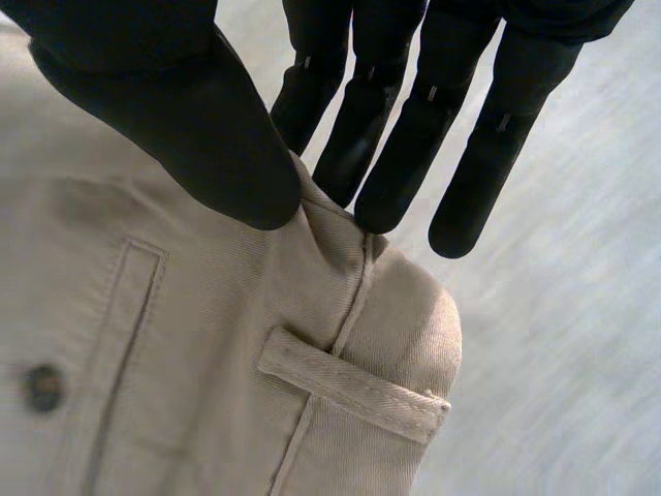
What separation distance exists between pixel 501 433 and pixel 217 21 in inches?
35.50

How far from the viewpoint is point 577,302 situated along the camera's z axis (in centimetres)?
57.2

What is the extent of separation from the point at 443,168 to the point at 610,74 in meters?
0.370

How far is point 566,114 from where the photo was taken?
2.285 feet

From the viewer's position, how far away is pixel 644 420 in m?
0.510

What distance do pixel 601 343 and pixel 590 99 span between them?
428 millimetres

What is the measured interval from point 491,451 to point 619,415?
172mm

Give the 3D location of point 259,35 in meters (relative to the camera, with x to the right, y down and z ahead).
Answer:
(-0.135, -0.421, 0.814)

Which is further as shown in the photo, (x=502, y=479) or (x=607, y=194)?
(x=607, y=194)

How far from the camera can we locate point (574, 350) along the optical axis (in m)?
0.547

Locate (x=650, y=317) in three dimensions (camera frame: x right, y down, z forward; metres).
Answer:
(0.448, 0.101, 0.558)

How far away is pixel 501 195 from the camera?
2.114 ft

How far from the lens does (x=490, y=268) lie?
59.9cm

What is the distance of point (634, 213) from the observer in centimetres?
61.9

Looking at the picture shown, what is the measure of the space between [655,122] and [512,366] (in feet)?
1.634

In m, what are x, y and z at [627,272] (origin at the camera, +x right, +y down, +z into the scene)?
(0.436, 0.040, 0.584)

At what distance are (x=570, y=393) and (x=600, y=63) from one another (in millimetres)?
593

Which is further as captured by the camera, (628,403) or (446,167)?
(446,167)

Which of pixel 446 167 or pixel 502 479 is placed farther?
pixel 446 167

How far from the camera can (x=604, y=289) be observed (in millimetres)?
577

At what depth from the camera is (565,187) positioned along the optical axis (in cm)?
64.2
